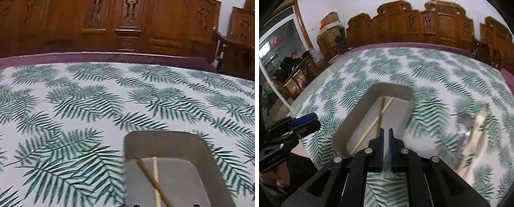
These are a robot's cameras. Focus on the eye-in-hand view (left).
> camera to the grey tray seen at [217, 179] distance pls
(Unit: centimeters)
24.1 centimeters or so.
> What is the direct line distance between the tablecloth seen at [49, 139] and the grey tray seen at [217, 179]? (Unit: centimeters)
Close to 29.4 centimeters.
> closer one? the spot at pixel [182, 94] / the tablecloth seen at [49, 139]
It looks like the tablecloth seen at [49, 139] is nearer.
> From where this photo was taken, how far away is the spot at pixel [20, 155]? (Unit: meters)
Estimated at 0.325 meters.
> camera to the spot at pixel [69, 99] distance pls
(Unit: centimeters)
Somewhere near 50.0 centimeters.
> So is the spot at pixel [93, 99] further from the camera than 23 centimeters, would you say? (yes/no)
yes
